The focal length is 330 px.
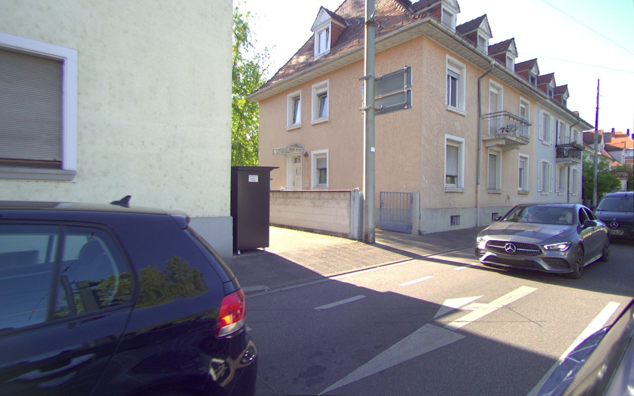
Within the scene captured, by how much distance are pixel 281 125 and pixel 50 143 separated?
14283 mm

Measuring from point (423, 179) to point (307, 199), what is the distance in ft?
14.5

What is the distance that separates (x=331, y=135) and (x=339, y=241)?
7.56m

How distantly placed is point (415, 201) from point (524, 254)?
5841 mm

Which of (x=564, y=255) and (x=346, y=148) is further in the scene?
(x=346, y=148)

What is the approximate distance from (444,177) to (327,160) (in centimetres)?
550

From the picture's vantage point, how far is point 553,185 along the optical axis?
22.4 metres

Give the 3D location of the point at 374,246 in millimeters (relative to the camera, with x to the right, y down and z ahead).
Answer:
(1716, 1385, 9049)

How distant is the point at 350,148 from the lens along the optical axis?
14854mm

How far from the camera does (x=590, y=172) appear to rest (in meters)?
31.2

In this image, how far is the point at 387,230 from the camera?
12399 millimetres

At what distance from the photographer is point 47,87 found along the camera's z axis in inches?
209

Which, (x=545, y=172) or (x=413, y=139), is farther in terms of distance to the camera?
(x=545, y=172)

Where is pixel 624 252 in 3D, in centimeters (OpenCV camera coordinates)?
(854, 153, 897)

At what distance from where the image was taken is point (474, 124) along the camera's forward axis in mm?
14729

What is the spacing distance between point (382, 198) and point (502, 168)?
7856 millimetres

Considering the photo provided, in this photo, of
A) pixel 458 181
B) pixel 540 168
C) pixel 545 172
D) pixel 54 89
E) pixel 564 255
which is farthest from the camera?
pixel 545 172

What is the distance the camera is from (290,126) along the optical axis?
18253mm

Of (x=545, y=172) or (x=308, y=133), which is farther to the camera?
(x=545, y=172)

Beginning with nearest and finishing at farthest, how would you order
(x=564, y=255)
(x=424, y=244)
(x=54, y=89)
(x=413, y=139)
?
(x=54, y=89) < (x=564, y=255) < (x=424, y=244) < (x=413, y=139)

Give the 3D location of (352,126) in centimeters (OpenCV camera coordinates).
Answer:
(179, -293, 1477)

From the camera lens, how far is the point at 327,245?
28.9ft

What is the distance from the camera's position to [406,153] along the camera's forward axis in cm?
1263
